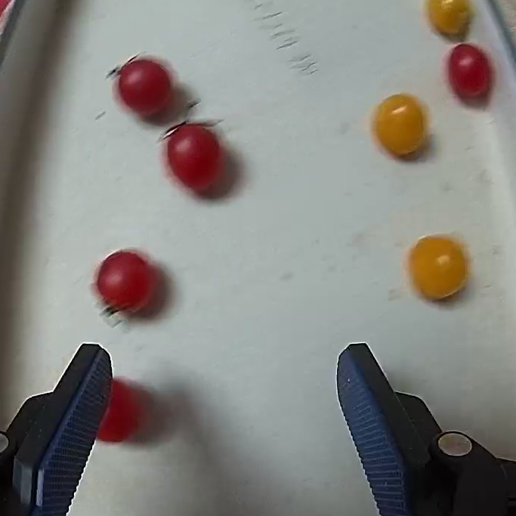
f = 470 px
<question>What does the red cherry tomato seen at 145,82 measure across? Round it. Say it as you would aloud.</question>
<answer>two centimetres</answer>
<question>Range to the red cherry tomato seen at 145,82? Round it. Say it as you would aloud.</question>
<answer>sixteen centimetres</answer>
